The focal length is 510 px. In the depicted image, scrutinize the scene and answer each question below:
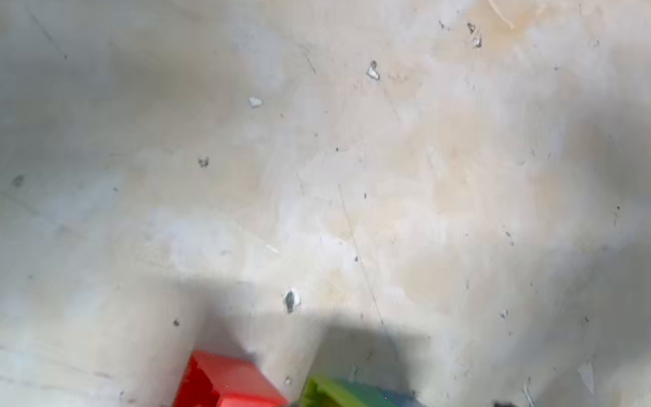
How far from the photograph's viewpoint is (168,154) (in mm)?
155

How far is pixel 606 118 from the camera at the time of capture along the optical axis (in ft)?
0.81

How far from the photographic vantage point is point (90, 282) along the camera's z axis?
0.491ft

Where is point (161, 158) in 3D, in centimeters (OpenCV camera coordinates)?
(-4.6, -1.3, 15.4)

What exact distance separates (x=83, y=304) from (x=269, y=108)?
0.236 ft

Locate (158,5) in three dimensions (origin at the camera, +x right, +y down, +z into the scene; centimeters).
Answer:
(-4.7, -5.4, 14.9)

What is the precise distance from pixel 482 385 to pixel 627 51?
185 millimetres

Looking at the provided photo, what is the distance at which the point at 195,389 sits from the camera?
0.15 metres

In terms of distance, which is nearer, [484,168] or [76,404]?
[76,404]

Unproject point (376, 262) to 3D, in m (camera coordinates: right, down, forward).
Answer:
(0.020, 0.020, 0.190)

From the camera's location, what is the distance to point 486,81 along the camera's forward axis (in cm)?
20.7

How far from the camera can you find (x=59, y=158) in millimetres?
143

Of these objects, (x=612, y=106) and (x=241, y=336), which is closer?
(x=241, y=336)

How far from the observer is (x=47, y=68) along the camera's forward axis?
0.14 metres

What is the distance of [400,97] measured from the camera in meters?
0.19

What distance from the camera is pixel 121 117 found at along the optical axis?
148 mm

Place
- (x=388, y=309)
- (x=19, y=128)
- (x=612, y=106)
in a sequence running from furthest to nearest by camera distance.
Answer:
1. (x=612, y=106)
2. (x=388, y=309)
3. (x=19, y=128)

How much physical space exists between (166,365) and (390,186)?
0.09 meters

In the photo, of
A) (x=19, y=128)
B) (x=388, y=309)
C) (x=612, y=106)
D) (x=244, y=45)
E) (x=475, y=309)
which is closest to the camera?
(x=19, y=128)

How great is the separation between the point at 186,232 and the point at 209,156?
2.2cm

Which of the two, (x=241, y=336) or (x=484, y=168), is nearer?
(x=241, y=336)

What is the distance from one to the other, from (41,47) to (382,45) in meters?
0.10

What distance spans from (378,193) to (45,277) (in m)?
0.10
